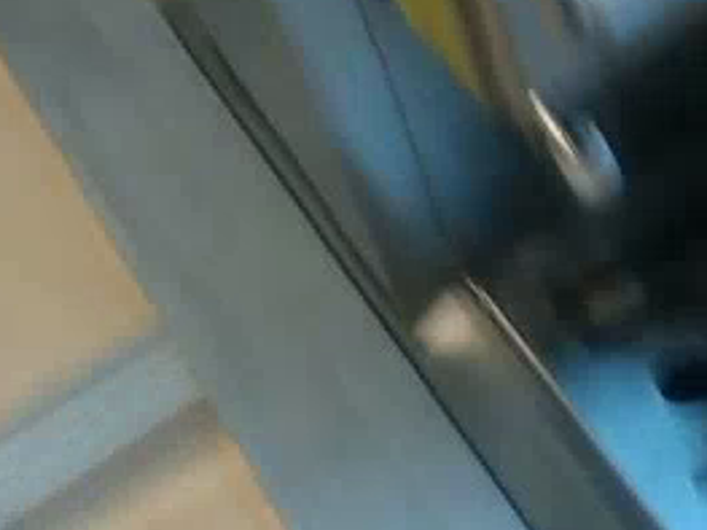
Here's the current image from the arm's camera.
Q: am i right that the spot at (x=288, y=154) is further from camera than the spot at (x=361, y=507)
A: yes
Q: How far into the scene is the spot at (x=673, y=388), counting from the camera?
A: Maybe 0.391 metres.
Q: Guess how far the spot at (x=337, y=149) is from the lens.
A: Estimated at 0.396 metres.
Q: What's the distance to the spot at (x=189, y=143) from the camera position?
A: 0.493 metres or so.
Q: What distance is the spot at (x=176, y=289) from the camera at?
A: Somewhere near 0.464 metres.
